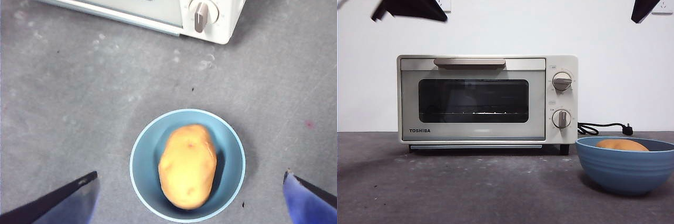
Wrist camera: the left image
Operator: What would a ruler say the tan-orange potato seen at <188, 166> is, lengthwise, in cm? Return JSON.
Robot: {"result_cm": 8.9}
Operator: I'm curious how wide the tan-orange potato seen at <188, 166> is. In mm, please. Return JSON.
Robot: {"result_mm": 58}
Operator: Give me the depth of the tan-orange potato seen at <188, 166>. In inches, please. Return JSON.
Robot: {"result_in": 10.4}
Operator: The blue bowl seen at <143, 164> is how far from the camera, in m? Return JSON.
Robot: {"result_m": 0.278}
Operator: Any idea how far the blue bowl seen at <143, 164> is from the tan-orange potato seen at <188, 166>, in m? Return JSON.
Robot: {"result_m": 0.050}
